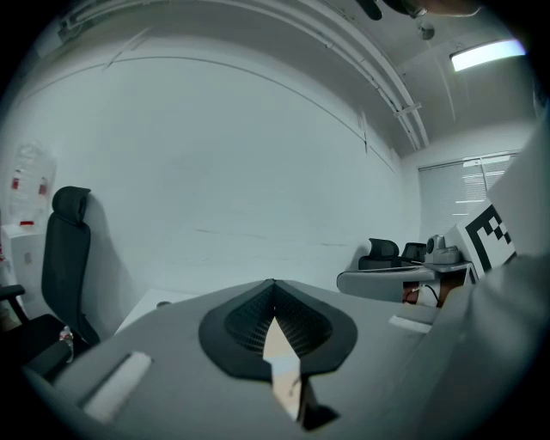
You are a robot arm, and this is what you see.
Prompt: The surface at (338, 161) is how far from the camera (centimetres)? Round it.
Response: 91 cm

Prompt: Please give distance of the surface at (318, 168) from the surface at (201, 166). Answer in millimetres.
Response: 702 mm

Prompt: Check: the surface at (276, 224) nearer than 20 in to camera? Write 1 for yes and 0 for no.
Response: 0

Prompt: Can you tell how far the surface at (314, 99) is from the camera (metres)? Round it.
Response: 0.84 m

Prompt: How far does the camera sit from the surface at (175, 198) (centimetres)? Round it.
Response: 50 cm

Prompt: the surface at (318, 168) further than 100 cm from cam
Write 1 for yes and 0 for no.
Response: 0

